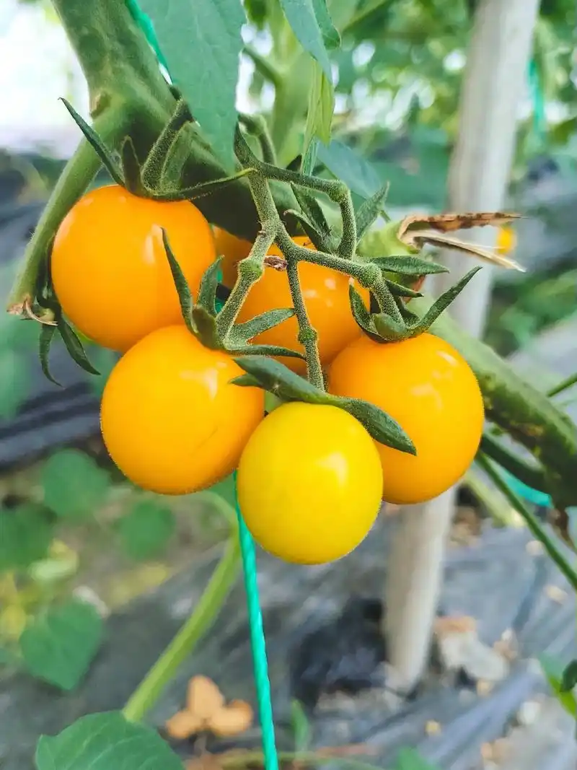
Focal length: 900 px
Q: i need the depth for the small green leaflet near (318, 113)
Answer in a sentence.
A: From where the picture was taken, the small green leaflet near (318, 113) is about 6.4 inches away.
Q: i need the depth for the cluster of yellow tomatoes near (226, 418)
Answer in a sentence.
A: From where the picture was taken, the cluster of yellow tomatoes near (226, 418) is about 5.9 inches away.
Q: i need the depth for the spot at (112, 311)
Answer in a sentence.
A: From where the picture was taken, the spot at (112, 311) is about 6.2 inches away.
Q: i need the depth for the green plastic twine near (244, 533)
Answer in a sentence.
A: From where the picture was taken, the green plastic twine near (244, 533) is about 8.0 inches away.
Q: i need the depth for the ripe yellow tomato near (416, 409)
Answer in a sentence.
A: From where the picture was taken, the ripe yellow tomato near (416, 409) is about 6.1 inches away.
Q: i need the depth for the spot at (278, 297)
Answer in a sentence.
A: From where the picture was taken, the spot at (278, 297) is about 6.4 inches away.
